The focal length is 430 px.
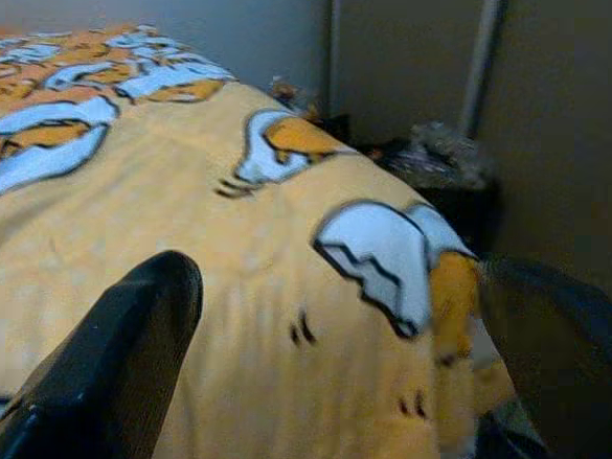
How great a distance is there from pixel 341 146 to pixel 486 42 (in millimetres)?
767

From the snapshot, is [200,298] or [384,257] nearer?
[200,298]

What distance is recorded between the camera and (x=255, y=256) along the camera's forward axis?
0.908 feet

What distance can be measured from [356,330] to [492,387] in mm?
154

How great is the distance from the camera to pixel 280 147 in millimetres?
378

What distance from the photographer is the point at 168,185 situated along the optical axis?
13.11 inches

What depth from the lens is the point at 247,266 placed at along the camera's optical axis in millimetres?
272

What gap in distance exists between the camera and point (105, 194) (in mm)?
323

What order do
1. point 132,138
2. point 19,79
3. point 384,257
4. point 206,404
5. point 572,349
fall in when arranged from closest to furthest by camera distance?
point 572,349, point 206,404, point 384,257, point 132,138, point 19,79

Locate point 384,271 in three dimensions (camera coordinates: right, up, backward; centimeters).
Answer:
(5.4, -2.9, -29.2)

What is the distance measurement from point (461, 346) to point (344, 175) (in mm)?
158

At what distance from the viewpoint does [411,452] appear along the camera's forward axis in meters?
0.328

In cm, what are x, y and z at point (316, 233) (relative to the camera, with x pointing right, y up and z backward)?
(0.7, -0.3, -29.4)

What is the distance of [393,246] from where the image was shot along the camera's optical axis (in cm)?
30.0

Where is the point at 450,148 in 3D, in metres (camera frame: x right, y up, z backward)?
(0.344, 0.191, -1.008)

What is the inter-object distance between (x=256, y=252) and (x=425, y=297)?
0.404 ft

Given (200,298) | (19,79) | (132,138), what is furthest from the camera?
(19,79)

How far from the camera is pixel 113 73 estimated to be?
60.1 cm

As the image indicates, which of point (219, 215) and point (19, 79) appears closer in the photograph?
point (219, 215)

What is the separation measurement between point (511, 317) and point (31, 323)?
25.0cm

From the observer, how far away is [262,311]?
26.2 cm

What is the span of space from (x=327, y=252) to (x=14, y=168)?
27.7 cm

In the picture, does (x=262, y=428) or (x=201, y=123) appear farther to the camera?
(x=201, y=123)
